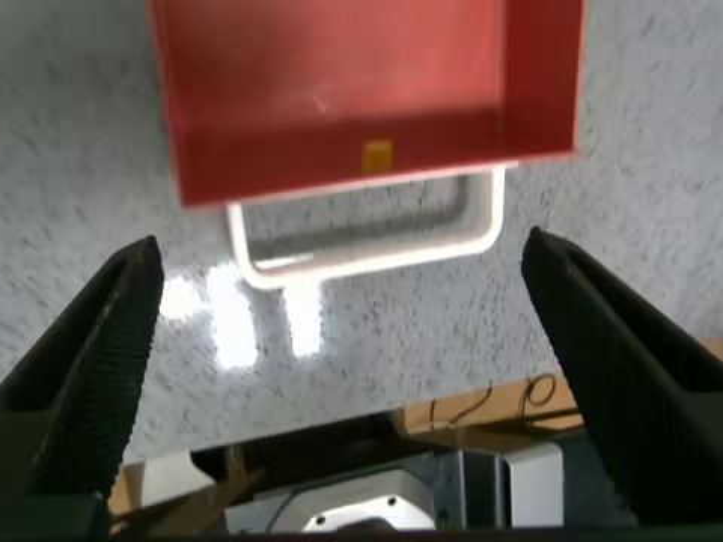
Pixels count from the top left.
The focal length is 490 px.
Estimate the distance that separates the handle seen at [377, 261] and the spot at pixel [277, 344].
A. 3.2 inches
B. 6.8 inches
A
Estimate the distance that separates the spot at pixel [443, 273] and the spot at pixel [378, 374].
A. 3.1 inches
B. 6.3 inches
A
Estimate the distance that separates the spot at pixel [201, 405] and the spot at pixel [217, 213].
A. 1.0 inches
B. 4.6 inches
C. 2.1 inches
B
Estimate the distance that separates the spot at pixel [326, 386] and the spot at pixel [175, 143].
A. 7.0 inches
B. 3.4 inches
A
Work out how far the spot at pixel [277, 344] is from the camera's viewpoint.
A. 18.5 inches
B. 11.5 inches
B
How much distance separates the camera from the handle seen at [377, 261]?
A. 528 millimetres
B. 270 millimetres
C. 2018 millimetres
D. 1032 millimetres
B
